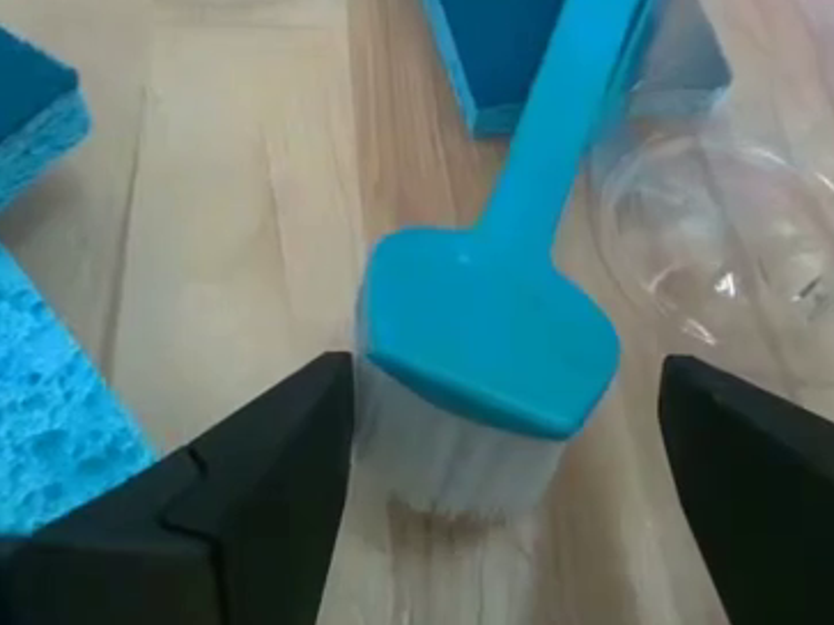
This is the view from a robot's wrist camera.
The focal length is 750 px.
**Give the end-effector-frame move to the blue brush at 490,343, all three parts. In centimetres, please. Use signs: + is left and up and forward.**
[+0.3, +0.7, -0.1]

